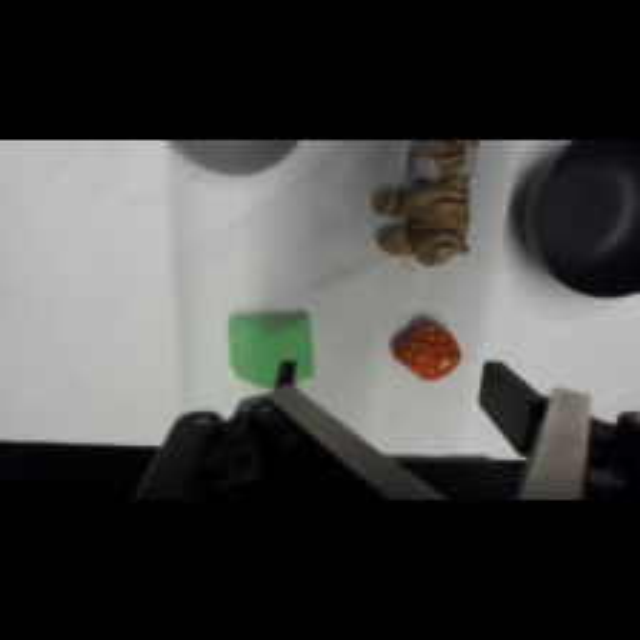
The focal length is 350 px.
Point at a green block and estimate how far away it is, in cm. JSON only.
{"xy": [258, 344], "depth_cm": 39.6}
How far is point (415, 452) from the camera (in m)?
0.483
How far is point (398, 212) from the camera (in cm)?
37.6
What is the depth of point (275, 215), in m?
0.390
